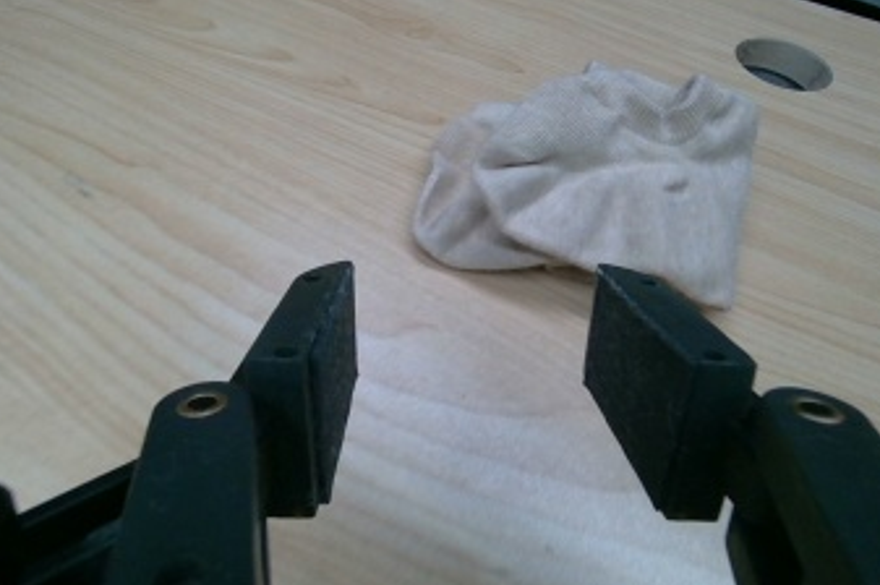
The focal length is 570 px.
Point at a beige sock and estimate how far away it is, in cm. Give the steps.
Pixel: (599, 178)
Endpoints: (434, 150), (746, 197)
Apparent span = sqrt((746 - 434)**2 + (197 - 150)**2) = 316 px
True span ~ 11.4 cm
Depth = focal length * true span / apparent span = 570 * 11.4 / 316 = 20.6 cm
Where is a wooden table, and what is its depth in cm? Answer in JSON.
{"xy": [71, 173], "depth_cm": 21.6}
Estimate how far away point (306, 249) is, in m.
0.20
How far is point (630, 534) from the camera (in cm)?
14.9
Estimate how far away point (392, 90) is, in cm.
26.1
